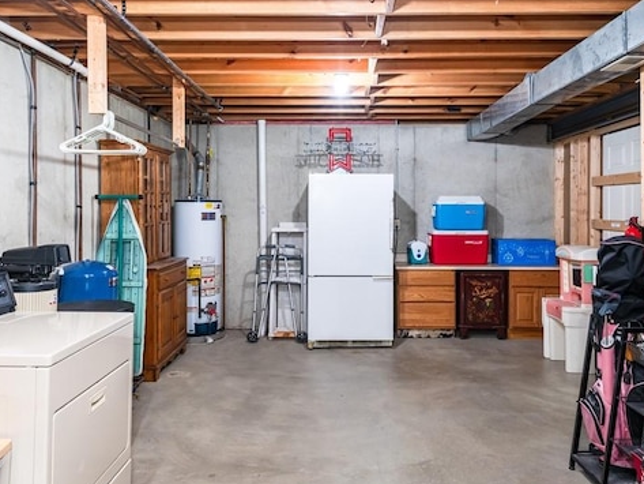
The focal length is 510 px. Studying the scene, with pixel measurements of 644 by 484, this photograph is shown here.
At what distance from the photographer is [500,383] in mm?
4183

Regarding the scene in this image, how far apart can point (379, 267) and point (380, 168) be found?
1.53 meters

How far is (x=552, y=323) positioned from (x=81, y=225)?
4260 millimetres

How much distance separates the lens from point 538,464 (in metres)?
2.84

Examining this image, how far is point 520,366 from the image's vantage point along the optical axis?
467 centimetres

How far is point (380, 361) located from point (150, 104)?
3.47 metres

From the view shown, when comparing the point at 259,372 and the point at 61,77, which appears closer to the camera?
the point at 61,77

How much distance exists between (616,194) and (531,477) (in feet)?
11.2

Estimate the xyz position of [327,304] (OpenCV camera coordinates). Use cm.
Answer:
(6, 64, 528)

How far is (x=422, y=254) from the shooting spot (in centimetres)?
580

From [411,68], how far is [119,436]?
321 centimetres

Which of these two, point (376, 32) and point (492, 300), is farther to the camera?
point (492, 300)

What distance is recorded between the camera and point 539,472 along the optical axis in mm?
2753

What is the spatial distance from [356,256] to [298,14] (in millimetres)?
2872

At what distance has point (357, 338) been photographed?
5294 mm

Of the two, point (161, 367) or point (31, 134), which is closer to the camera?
point (31, 134)

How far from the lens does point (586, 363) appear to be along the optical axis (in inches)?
108

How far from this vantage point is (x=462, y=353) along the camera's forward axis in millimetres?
5098

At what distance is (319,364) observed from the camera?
15.6ft

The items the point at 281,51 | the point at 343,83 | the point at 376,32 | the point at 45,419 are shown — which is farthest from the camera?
the point at 343,83

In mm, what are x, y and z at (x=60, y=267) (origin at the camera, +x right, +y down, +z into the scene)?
(-1566, 153, 3110)

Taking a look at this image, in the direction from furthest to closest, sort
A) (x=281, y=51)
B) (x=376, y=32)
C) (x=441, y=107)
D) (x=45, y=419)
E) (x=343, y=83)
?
(x=441, y=107)
(x=343, y=83)
(x=281, y=51)
(x=376, y=32)
(x=45, y=419)

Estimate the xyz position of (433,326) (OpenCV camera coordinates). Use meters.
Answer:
(1.25, 0.94, 5.68)
